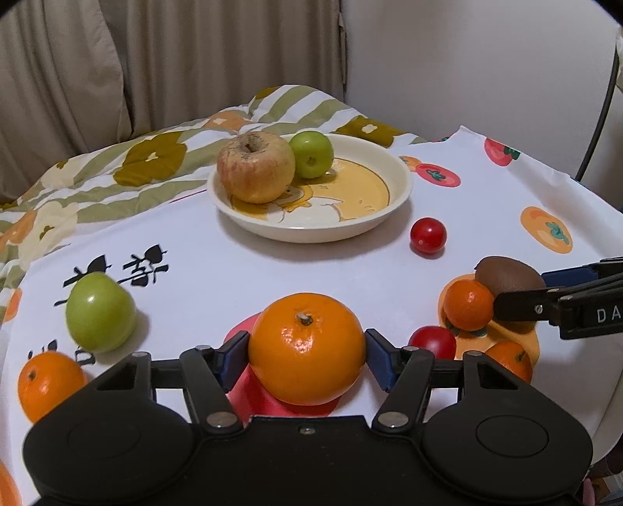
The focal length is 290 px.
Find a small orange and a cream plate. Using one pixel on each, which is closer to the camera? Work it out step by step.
Small orange: pixel (308, 341), depth ≈ 12.4 cm
Cream plate: pixel (366, 183), depth ≈ 30.3 cm
Comparison: 12.4 < 30.3
Closer: small orange
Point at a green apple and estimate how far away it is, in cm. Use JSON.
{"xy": [100, 311], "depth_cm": 15.1}
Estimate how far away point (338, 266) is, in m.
0.227
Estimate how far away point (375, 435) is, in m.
0.056
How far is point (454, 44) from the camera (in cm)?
65.5
